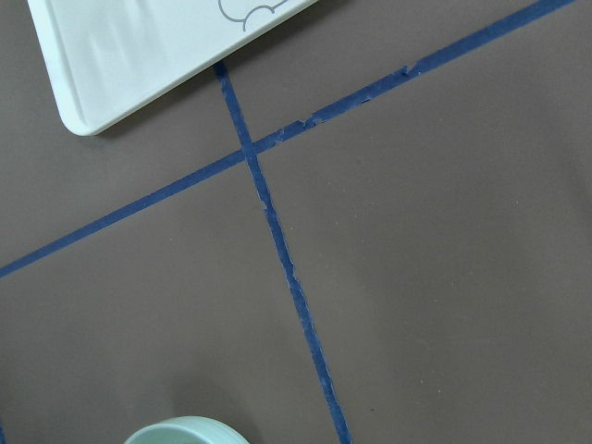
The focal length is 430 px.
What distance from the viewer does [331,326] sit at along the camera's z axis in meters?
0.320

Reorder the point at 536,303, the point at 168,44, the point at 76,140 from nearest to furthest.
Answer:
1. the point at 536,303
2. the point at 168,44
3. the point at 76,140

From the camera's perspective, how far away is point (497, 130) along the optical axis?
0.891 ft

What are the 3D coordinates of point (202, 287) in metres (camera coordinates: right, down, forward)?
(-0.081, 0.057, 0.364)

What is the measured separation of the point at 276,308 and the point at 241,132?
5.61 inches

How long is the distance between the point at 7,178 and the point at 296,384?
1.229 feet

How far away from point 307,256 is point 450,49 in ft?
0.569

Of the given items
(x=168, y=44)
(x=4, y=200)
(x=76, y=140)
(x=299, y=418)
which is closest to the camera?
(x=299, y=418)

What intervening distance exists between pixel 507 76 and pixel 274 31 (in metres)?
0.170

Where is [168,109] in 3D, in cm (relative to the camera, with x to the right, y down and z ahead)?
(-11.1, -9.6, 36.9)

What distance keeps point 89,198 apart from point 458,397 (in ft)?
1.181

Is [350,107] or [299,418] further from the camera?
[299,418]

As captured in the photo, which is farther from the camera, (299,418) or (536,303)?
(299,418)

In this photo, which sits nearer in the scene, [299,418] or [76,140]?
[299,418]

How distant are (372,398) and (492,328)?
0.323 feet

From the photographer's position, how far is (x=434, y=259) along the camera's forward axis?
29.0 cm

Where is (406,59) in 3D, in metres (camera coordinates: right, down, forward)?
(0.074, -0.110, 0.291)

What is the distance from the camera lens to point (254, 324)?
0.345 metres

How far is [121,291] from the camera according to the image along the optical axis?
400 millimetres

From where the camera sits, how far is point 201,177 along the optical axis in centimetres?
36.0

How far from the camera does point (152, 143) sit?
1.241 ft

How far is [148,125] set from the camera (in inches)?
14.91

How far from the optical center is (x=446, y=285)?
11.30 inches
